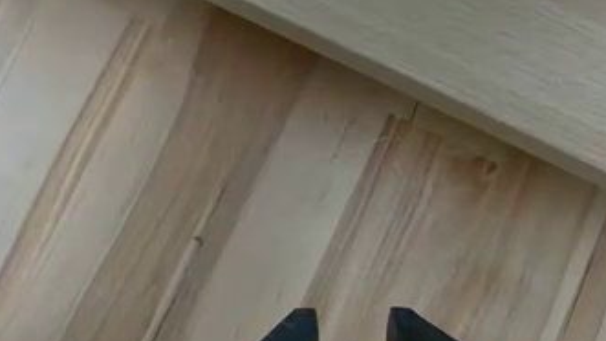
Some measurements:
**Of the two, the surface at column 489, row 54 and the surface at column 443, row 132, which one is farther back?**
surface at column 443, row 132

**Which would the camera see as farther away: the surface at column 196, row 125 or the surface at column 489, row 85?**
surface at column 196, row 125

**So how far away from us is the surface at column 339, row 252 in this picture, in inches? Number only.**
8.2

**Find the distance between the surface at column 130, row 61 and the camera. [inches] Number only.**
8.6

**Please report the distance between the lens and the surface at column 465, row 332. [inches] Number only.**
8.0

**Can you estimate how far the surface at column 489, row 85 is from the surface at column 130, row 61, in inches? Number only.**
4.9

